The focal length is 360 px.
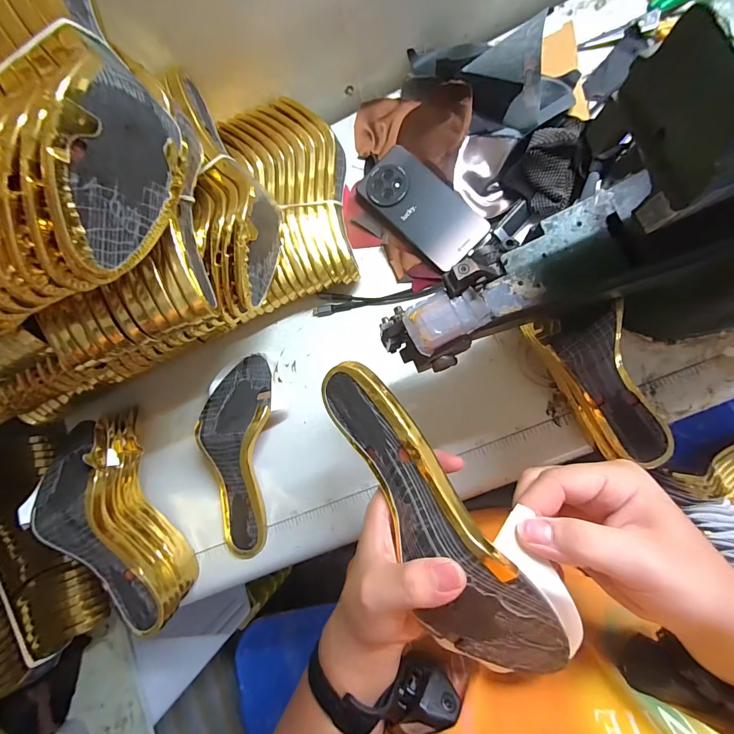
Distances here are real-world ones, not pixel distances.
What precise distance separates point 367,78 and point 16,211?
456 millimetres

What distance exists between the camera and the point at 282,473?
1.513ft

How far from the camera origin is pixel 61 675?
51.0 centimetres

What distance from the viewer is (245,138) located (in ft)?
1.408

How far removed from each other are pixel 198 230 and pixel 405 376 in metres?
0.270

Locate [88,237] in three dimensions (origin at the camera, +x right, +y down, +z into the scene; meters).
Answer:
(-0.164, -0.075, 0.219)

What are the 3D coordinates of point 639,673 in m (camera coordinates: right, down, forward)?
(0.194, 0.219, 0.247)

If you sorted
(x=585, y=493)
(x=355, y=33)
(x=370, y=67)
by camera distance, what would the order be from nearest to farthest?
(x=585, y=493) → (x=355, y=33) → (x=370, y=67)

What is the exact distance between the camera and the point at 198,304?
12.16 inches

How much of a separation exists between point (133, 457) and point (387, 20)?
601mm

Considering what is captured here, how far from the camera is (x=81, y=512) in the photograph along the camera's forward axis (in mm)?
364

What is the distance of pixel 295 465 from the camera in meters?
0.460

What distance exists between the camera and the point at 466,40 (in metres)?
0.499

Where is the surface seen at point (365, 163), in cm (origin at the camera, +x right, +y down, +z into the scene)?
(-0.1, -26.5, 48.8)

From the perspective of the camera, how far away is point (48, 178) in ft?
0.645

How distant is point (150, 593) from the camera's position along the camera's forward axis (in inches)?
15.25

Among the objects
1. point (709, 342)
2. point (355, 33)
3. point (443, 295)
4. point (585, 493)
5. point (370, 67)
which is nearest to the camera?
point (585, 493)

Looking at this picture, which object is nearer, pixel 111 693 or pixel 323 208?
pixel 323 208

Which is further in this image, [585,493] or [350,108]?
[350,108]

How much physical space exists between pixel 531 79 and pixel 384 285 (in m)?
0.270

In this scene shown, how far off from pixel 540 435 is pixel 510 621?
248 mm

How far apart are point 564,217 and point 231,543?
49.2 cm

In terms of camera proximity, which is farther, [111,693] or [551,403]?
[111,693]
